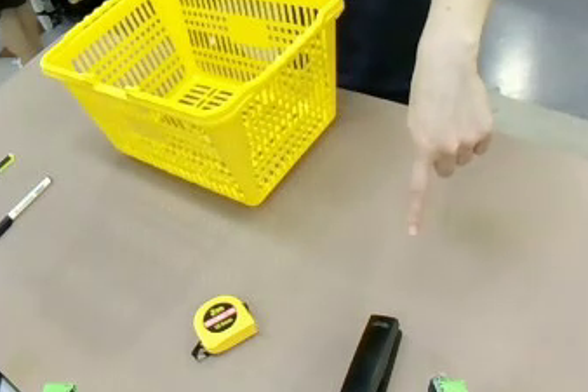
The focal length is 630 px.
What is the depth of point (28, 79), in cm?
119.4
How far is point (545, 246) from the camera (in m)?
0.635
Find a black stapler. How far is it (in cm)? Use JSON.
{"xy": [371, 366], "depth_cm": 56.3}
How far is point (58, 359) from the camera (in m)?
0.716
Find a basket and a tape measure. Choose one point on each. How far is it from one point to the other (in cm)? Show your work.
Basket: pixel (204, 70), depth ≈ 98.9 cm
Tape measure: pixel (223, 321), depth ≈ 66.9 cm
Gap in the image plane ≈ 33.8 cm
Depth gap = 98.9 - 66.9 = 32.0 cm
Distance = √(gap in the image plane² + depth gap²) = √(33.8² + 32.0²) = 46.5 cm
